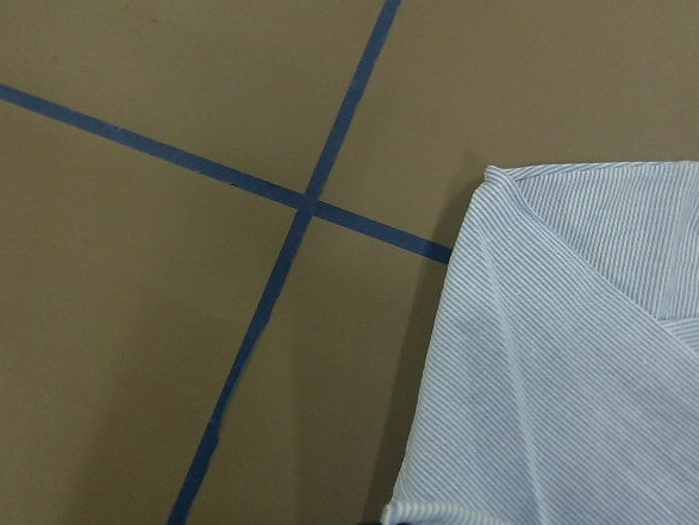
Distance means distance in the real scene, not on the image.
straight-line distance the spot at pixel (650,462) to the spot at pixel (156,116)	35.0 cm
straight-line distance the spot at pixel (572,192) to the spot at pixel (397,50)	13.8 cm
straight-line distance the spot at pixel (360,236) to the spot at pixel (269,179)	6.6 cm
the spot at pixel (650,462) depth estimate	29.8 cm
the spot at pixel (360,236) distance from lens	32.9 cm
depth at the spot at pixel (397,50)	34.7 cm
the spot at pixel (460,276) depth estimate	30.1 cm
